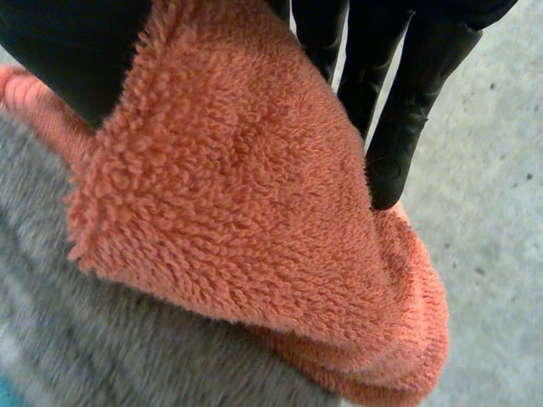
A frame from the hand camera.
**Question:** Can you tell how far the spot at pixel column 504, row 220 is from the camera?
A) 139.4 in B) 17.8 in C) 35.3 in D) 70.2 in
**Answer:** B) 17.8 in

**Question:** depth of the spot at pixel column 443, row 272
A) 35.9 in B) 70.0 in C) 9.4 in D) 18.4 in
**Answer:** D) 18.4 in

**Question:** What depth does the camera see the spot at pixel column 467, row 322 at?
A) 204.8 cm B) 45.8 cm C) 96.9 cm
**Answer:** B) 45.8 cm

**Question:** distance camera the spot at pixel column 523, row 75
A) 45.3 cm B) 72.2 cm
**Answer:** A) 45.3 cm

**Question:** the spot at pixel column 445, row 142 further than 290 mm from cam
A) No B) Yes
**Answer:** B) Yes

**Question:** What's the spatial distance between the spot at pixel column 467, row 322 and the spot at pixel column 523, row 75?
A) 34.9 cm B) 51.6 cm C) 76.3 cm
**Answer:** A) 34.9 cm

